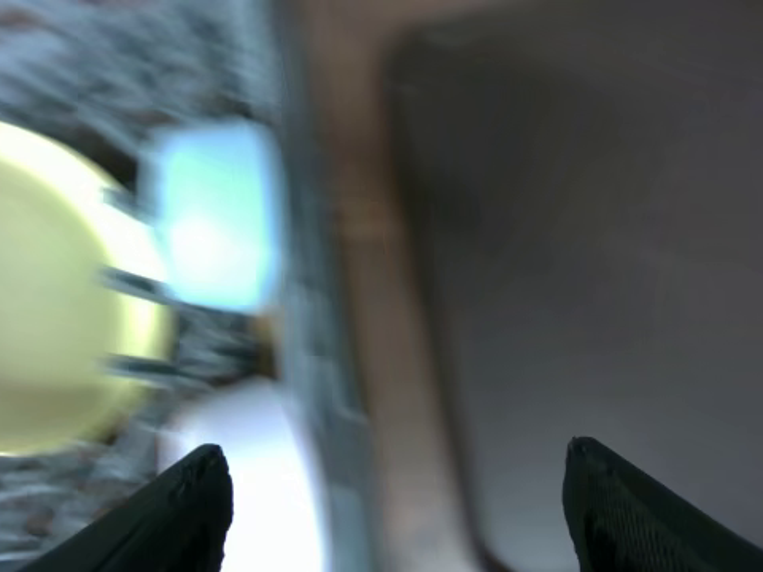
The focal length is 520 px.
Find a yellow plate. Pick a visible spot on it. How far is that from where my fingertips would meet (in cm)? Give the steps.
Where the fingertips would meet: pixel (382, 470), depth ≈ 9.5 cm
Yellow plate: pixel (3, 323), depth ≈ 29.7 cm
Ahead = object depth - fingertip depth = 29.7 - 9.5 = 20.2 cm
Right of the fingertips ≈ -22.2 cm
Down from the fingertips ≈ -1.3 cm
Total distance = √(ahead² + right² + down²) = √(20.2² + (-22.2)² + (-1.3)²) = 30.0 cm
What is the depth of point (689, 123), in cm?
35.3
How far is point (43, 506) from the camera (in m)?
0.36
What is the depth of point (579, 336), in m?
0.34
